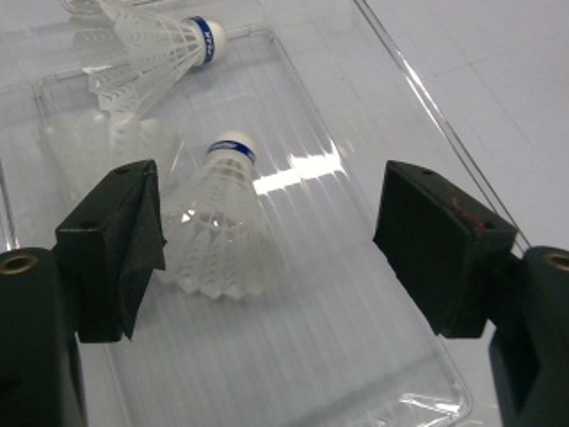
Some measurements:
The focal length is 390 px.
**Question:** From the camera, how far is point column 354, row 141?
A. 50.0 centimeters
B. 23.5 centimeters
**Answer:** B

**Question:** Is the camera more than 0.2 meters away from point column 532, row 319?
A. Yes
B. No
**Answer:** B

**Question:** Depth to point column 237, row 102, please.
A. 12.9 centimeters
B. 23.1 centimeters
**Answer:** B

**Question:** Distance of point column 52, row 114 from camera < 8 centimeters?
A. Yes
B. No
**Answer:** B

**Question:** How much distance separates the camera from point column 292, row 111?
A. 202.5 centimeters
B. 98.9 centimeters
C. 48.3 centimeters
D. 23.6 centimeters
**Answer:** D

